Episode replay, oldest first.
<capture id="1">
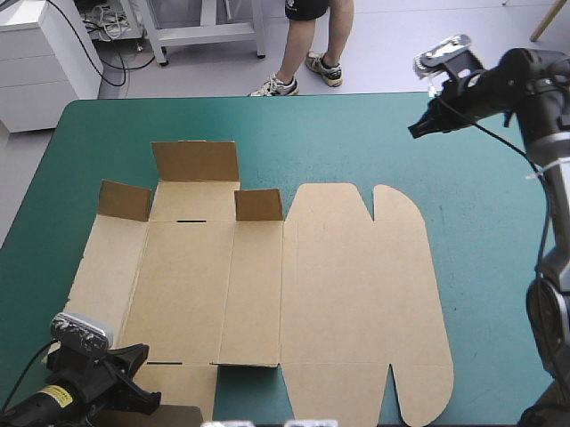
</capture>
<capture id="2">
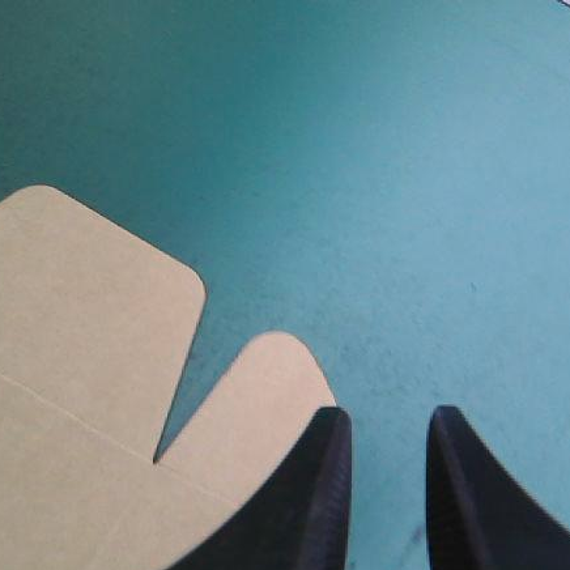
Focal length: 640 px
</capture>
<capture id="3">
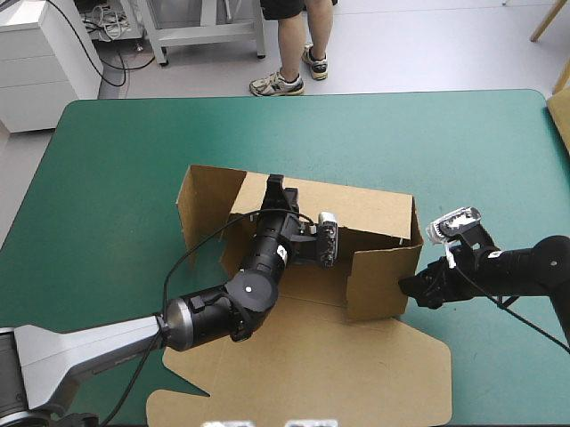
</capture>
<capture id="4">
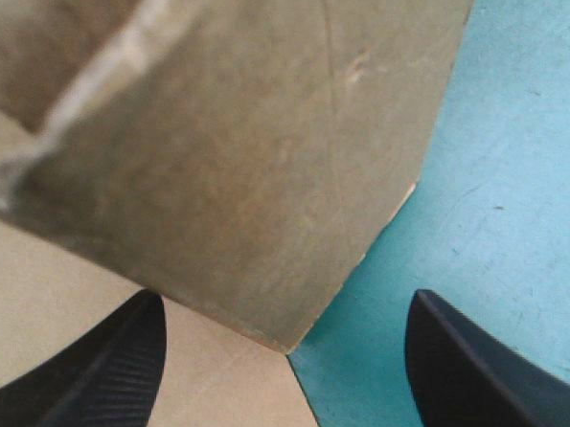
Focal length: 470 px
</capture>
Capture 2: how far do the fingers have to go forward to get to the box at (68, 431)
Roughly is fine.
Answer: 186 millimeters
